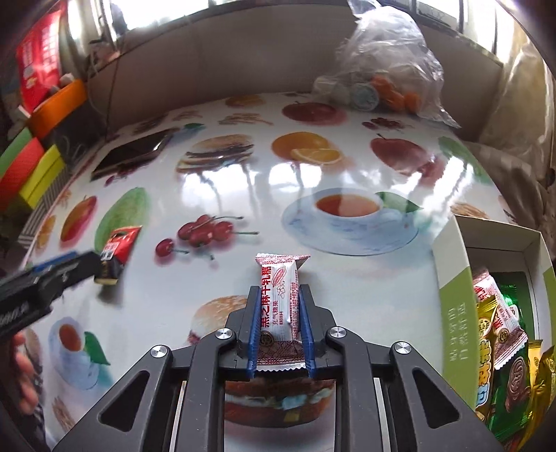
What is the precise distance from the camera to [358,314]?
116 mm

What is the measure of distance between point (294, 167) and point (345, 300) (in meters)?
0.133

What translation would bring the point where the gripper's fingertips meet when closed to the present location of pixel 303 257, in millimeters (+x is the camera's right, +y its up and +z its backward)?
(15, 24, -2)

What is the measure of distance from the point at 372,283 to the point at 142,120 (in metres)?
0.546

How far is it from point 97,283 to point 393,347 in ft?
0.736

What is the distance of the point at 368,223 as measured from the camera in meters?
0.153

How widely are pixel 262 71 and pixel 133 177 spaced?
316 millimetres

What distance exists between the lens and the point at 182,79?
33.8cm

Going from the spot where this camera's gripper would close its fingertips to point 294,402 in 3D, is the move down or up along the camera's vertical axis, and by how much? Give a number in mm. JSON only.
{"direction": "down", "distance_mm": 54}

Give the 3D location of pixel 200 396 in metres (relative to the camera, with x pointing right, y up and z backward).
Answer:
(-0.021, -0.044, -0.044)

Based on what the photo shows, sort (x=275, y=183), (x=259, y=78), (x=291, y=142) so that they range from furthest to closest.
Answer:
(x=259, y=78) → (x=291, y=142) → (x=275, y=183)

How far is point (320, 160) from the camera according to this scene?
20.1 centimetres

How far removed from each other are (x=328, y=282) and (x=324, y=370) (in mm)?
72

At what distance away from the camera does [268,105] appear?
30.4 cm

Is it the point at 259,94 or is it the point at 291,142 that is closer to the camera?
the point at 291,142

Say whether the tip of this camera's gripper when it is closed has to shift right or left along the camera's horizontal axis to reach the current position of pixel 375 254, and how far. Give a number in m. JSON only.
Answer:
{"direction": "right", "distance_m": 0.067}

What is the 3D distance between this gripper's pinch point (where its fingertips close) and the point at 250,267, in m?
0.028

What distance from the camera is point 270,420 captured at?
8.5 cm

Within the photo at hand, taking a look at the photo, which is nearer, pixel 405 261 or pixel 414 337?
pixel 414 337

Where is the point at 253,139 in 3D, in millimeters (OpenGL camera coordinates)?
(-28, 116, -237)

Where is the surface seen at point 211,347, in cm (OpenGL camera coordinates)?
(-2.4, -4.0, -6.8)

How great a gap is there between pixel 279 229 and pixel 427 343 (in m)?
0.131

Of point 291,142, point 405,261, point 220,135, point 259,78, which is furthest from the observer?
point 259,78

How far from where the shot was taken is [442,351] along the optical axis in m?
0.090

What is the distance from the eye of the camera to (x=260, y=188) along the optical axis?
0.185 m

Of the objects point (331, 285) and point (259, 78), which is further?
point (259, 78)

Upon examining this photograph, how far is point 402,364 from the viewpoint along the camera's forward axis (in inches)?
2.14
